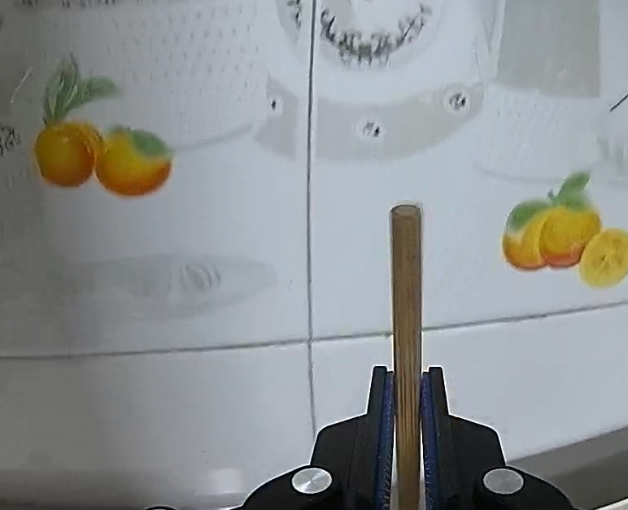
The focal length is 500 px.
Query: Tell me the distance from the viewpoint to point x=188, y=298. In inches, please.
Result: 9.1
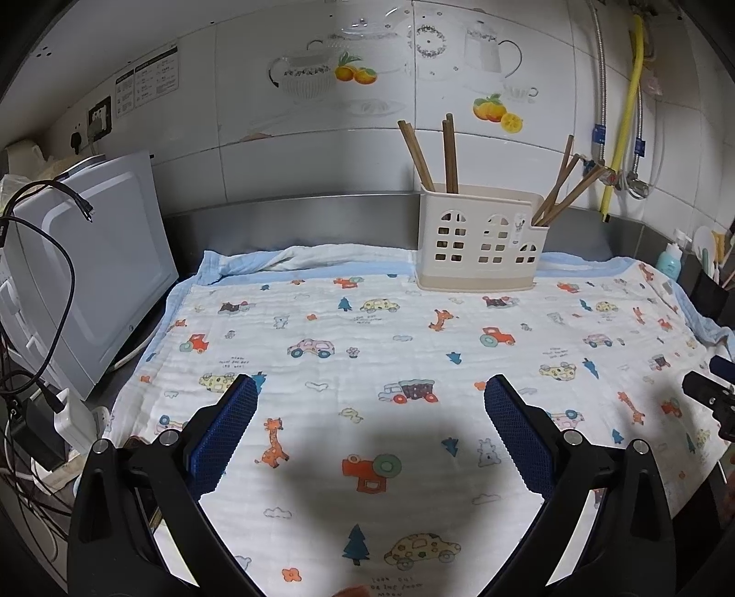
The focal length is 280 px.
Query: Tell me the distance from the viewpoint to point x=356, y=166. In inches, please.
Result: 16.8
